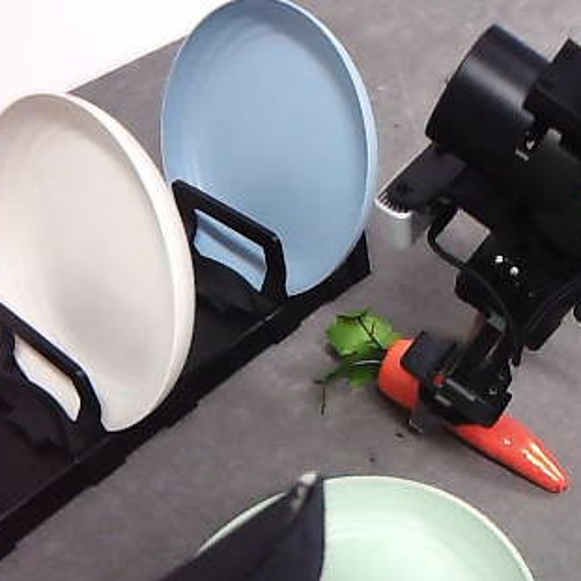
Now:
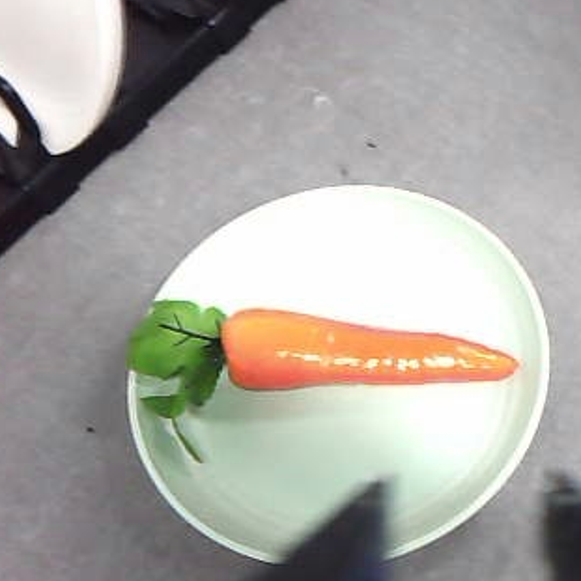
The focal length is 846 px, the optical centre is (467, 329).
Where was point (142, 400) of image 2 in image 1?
out of view
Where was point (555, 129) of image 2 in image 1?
[570, 432]
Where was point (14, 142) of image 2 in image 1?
[74, 417]
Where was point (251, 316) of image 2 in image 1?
out of view
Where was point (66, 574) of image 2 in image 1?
out of view
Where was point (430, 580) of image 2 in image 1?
out of view
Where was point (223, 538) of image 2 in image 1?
out of view
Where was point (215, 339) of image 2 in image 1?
out of view
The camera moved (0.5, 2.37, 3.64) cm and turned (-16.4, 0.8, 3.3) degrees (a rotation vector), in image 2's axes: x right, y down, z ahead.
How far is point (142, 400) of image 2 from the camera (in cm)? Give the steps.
Match in image 1: out of view, so can't triangulate
Estimated depth ≈ 39.4 cm
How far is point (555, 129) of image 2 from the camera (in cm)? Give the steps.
Match in image 1: (570, 432)
Lens distortion: small
Without the rotation = (570, 432) rotated by (16.4, -0.8, -3.3) degrees = (557, 182)
Parallax in y = 182 - 129 = 53 px
Pixels from centre = 182 - 329 = -147 px
Depth = (focal length × move down - pixels from centre × move ahead) / parallax = (846 × 2.37 - (-147) × 3.64) / 53 = (2005.02 - (-535.08)) / 53 = 2540.1 / 53 = 47.9 cm
